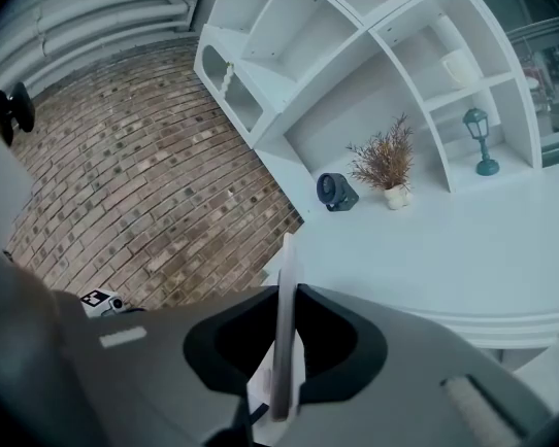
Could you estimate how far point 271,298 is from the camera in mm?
96

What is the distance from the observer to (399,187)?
39.6 cm

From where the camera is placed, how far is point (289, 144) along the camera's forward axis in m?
0.898

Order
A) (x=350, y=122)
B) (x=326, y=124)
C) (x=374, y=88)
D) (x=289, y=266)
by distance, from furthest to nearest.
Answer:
1. (x=326, y=124)
2. (x=350, y=122)
3. (x=374, y=88)
4. (x=289, y=266)

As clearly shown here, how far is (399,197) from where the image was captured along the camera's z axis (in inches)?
16.09

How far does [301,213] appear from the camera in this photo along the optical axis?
881 millimetres

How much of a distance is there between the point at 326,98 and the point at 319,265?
29.68 inches

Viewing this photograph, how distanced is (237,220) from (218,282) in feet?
1.100

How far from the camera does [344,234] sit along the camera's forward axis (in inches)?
21.42

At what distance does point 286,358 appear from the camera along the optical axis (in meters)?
0.075

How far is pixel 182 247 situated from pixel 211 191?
31.9 cm

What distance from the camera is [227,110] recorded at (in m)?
0.696

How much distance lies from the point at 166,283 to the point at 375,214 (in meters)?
0.930

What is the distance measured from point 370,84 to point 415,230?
60.5 cm

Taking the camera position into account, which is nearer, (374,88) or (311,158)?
(374,88)

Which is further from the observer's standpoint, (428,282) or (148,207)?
(148,207)

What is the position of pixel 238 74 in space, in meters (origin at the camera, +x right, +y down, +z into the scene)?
(-0.187, -0.627, 0.494)

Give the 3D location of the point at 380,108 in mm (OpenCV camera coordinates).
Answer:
(420, -485, 483)

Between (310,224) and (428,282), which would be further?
(310,224)

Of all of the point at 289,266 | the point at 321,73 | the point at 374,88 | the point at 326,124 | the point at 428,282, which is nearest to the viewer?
the point at 289,266

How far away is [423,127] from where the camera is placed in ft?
1.339

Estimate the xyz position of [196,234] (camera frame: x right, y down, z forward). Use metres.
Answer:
(-0.405, 0.056, 0.721)

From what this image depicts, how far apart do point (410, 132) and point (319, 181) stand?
477 mm
